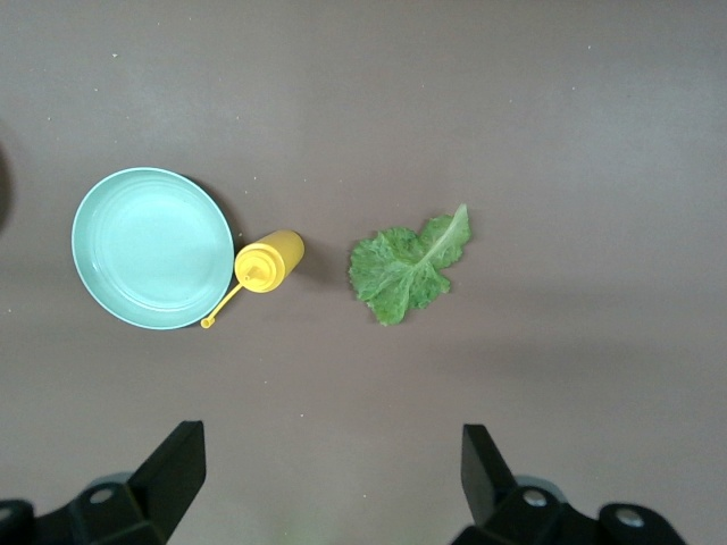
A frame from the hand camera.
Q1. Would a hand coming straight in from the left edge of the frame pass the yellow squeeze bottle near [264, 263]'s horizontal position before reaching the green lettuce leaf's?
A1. yes

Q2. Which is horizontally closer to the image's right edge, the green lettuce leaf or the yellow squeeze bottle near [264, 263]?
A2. the green lettuce leaf

